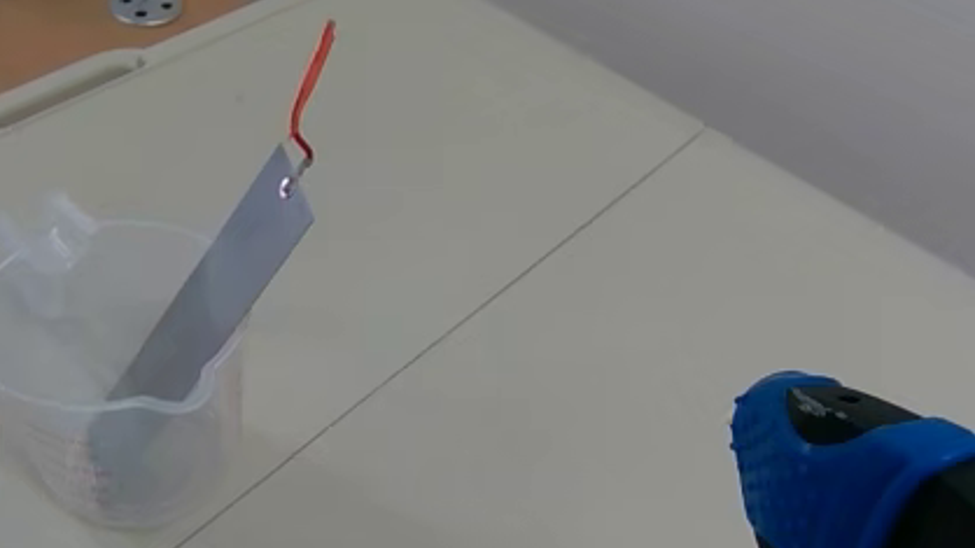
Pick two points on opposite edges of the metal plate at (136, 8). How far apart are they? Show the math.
Real size ≈ 7.2 cm
Opposite edges: (110, 4), (182, 9)
Size in pixels = √((182 − 110)² + (9 − 4)²) = 72 px
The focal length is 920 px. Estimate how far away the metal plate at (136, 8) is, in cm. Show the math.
Distance = focal length × real size ÷ size in pixels = 920 × 7.2 ÷ 72 = 92.0 cm
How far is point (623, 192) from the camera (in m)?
0.509
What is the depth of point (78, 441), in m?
0.293
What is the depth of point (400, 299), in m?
0.440
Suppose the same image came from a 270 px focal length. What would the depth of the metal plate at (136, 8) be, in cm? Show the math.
Distance = focal length × real size ÷ size in pixels = 270 × 7.2 ÷ 72 = 27.0 cm
